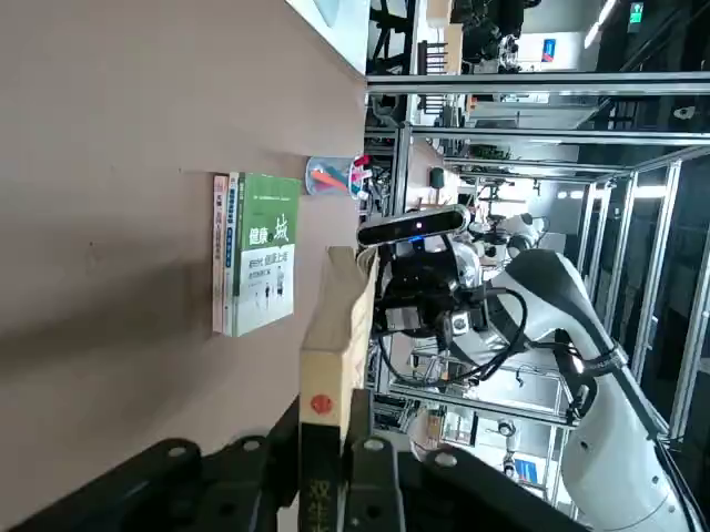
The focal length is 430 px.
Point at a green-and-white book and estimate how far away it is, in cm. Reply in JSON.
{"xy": [267, 202], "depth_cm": 66.0}
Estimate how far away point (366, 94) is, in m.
1.195
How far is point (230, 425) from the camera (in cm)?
71.2
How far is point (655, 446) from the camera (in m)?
0.498
